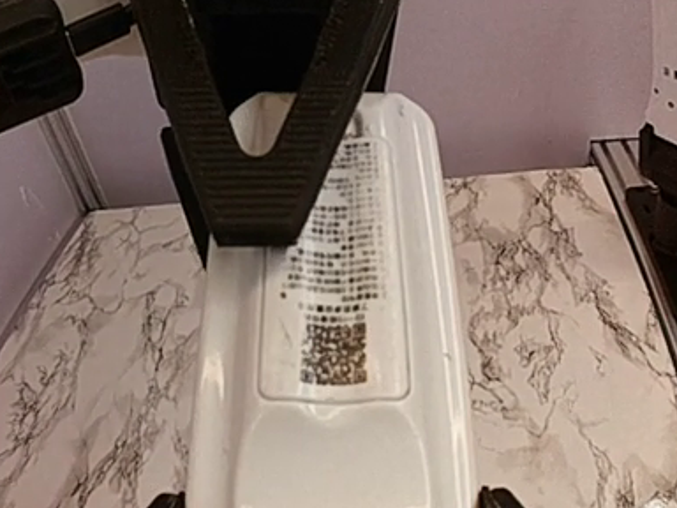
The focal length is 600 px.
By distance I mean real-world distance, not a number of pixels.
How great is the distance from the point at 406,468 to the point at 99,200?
0.858m

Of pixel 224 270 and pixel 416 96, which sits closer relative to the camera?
pixel 224 270

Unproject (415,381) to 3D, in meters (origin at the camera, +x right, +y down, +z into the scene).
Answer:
(0.012, 0.021, 0.094)

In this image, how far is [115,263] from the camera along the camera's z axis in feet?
2.327

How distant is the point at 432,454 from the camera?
0.290 ft

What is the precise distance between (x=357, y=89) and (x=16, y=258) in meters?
0.731

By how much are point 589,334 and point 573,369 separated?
43mm

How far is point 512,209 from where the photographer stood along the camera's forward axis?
651 millimetres

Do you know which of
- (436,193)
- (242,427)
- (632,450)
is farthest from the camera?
(632,450)

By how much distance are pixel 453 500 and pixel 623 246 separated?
558 mm

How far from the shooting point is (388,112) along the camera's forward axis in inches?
4.94

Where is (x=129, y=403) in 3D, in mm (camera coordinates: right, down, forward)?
(-197, 144, 532)

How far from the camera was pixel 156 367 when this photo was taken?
0.562 metres

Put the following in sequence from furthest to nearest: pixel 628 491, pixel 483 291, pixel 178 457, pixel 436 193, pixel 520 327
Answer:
pixel 483 291 > pixel 520 327 > pixel 178 457 > pixel 628 491 > pixel 436 193

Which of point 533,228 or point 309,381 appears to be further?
point 533,228

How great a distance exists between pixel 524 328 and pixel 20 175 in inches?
25.58

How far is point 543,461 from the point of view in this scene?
0.413 m

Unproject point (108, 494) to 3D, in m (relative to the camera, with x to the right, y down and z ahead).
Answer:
(-0.194, 0.207, 0.455)

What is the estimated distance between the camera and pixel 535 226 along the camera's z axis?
621mm

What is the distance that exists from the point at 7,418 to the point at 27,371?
2.58 inches

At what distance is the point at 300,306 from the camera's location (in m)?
0.099

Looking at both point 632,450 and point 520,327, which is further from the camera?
point 520,327

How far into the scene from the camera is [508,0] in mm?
616
